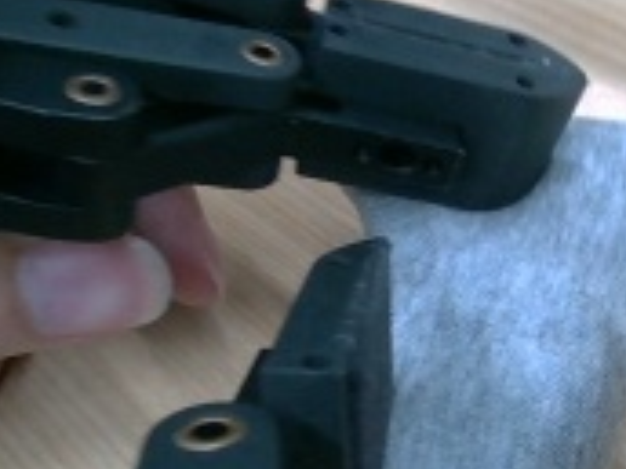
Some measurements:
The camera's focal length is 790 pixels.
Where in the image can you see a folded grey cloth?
(504, 427)
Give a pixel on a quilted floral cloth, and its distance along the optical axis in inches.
The camera can't see the quilted floral cloth from here.
